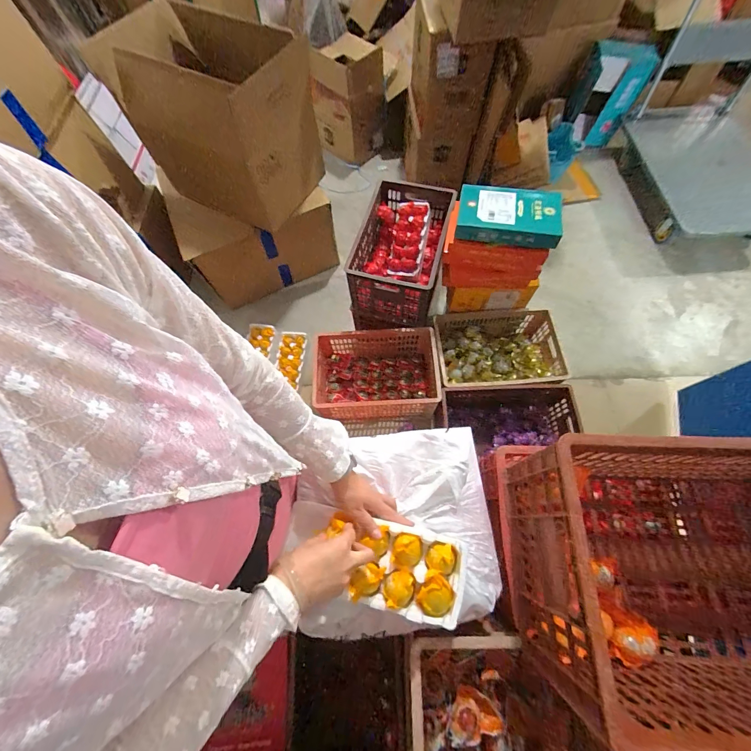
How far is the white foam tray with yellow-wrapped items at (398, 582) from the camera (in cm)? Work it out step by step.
Opposite edges: (351, 577), (461, 599)
Real size: about 17.6 cm
Apparent size = sqrt((461 - 351)^2 + (599 - 577)^2) = 112 px
Focal length: about 340 px
Distance from the camera = focal length * real size / apparent size = 340 * 17.6 / 112 = 53.4 cm
